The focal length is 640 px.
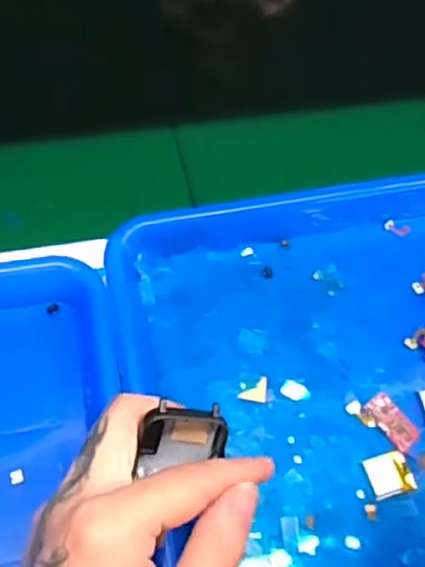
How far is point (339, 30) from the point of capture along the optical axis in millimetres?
1637

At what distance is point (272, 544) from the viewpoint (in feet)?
1.080

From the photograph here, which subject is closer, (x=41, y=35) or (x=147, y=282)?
(x=147, y=282)

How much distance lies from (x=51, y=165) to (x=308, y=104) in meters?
0.916

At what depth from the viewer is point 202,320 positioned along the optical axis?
38.8 cm

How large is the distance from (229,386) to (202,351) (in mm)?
26

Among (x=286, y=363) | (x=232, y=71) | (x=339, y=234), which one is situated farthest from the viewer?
(x=232, y=71)

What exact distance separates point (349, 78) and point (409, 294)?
4.681 feet

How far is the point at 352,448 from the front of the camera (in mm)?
356

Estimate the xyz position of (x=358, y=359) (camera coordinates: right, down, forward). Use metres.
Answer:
(0.084, 0.043, 0.382)

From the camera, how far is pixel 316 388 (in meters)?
0.370

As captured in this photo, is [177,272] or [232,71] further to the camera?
[232,71]

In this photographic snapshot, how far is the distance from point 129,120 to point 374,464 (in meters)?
0.815

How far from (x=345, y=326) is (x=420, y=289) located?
0.058 metres

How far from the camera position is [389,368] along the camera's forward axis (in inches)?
14.99

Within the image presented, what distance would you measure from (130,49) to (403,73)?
90.4 cm

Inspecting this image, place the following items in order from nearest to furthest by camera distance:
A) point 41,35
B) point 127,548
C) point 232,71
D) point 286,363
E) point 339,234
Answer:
point 127,548
point 286,363
point 339,234
point 41,35
point 232,71

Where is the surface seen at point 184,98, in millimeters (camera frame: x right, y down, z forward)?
(-47, -312, 1057)

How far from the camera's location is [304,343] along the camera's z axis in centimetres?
38.3

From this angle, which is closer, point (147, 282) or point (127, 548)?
point (127, 548)

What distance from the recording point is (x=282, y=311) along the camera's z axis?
15.51 inches

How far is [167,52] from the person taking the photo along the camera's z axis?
1013 millimetres

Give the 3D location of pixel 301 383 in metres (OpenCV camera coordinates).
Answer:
(0.049, 0.055, 0.370)
